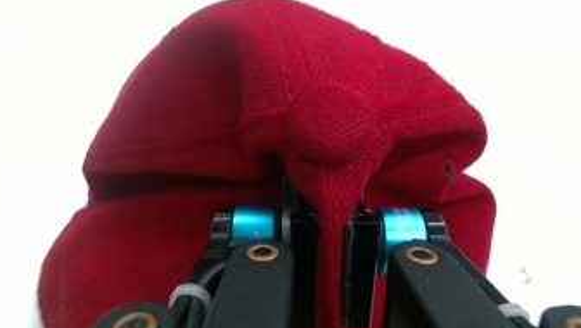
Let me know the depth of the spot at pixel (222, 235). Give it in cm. 8.3 centimeters
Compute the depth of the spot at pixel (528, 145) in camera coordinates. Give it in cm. 26.2 centimeters
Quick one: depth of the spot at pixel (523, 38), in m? 0.376 meters
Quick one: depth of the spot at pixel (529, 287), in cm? 18.5 centimeters
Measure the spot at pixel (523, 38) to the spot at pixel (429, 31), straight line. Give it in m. 0.100 meters
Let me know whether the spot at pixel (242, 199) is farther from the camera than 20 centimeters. no
